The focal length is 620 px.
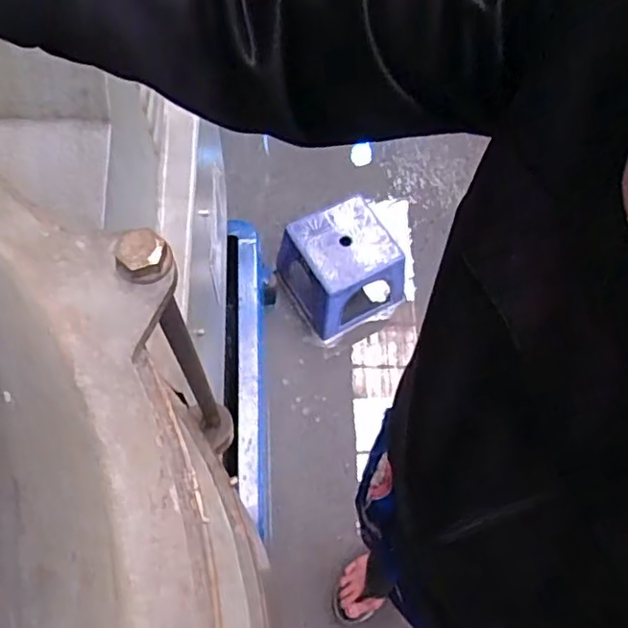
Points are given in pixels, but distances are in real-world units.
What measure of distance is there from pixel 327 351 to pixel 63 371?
1286 mm

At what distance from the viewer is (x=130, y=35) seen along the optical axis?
11.72 inches

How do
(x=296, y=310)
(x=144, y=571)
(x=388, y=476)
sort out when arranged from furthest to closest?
1. (x=296, y=310)
2. (x=388, y=476)
3. (x=144, y=571)

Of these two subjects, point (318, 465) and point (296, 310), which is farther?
point (296, 310)

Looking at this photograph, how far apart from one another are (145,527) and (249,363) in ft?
3.002

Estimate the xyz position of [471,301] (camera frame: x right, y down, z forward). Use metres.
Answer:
(0.078, -0.006, 0.304)

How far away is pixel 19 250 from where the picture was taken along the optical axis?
0.330 meters

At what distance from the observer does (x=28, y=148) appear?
1.708ft

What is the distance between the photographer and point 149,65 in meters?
0.314

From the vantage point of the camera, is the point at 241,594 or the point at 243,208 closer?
the point at 241,594

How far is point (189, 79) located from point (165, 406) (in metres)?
0.171

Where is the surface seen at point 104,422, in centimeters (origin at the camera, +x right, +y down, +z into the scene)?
(-9.8, 5.1, 29.0)

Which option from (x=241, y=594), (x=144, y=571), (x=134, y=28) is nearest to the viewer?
(x=144, y=571)

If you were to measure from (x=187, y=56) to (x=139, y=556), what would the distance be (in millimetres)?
242

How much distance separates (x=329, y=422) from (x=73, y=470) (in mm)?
1217

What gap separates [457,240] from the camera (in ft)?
0.986

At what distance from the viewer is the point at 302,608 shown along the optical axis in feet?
4.116

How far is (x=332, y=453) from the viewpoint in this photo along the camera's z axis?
4.683ft

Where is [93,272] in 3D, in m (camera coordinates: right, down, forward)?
(-0.117, -0.022, 0.326)

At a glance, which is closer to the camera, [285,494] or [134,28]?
[134,28]

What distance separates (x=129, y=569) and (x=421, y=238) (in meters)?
1.626

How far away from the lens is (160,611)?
0.256m

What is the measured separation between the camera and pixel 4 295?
315mm
